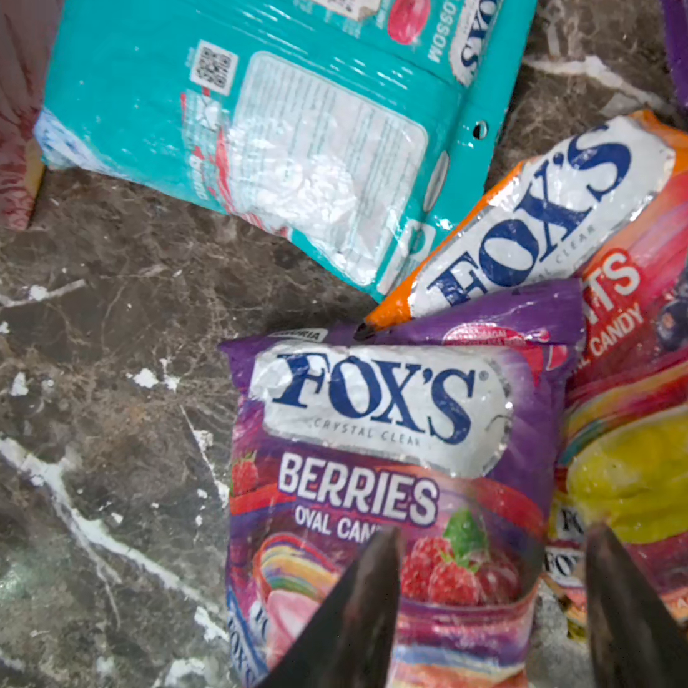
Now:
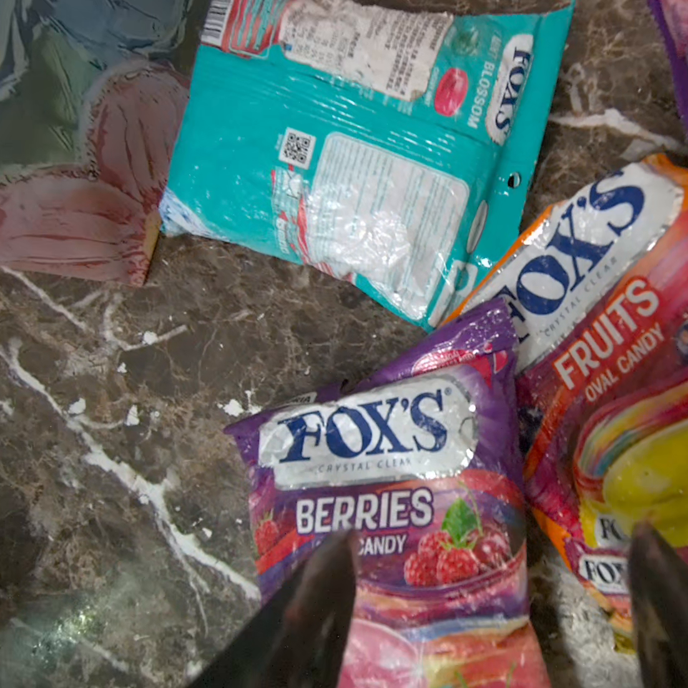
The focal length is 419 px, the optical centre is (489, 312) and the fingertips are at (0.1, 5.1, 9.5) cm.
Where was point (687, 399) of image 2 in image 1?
[664, 389]
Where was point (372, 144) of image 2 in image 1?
[310, 71]
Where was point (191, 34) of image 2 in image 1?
out of view
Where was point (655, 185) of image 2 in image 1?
[644, 144]
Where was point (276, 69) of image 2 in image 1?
out of view
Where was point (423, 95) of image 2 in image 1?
[375, 15]
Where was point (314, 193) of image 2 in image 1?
[237, 126]
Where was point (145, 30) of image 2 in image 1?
out of view
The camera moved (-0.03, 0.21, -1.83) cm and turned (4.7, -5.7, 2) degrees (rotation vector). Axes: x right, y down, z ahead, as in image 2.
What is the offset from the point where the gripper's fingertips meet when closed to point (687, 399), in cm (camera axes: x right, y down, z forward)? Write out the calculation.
In image 1: (664, 389)
Lens distortion: small
Corrected for the turn = (664, 389) rotated by (-4.7, 5.7, -2) degrees = (723, 423)
Disparity in x = 723 - 687 = 36 px
Pixels from centre = 723 - 489 = 234 px
Depth = (focal length × move right - pixels from centre × move ahead) / disparity = (419 × (-0.03) - 234 × (-1.83)) / 36 = (-12.57 - (-428.22)) / 36 = 415.65 / 36 = 11.5 cm
Right of the camera ≈ 5.4 cm
Down from the camera ≈ 2.2 cm
Offset = (right, down, depth) - fingertips = (5.4, 2.2, 11.5) - (0.1, 5.1, 9.5) = (5.3, -2.9, 2.0) cm
Would the fingertips close on that exact spot? no
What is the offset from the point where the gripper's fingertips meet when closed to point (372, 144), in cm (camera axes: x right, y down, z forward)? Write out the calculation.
In image 1: (310, 71)
Lens distortion: small, but non-square pixels can throw off triangulation
Depth ≈ 16.3 cm
Right of the camera ≈ -4.6 cm
Down from the camera ≈ -6.1 cm
Offset = (right, down, depth) - fingertips = (-4.6, -6.1, 16.3) - (0.1, 5.1, 9.5) = (-4.7, -11.2, 6.8) cm
Would the fingertips close on that exact spot? no
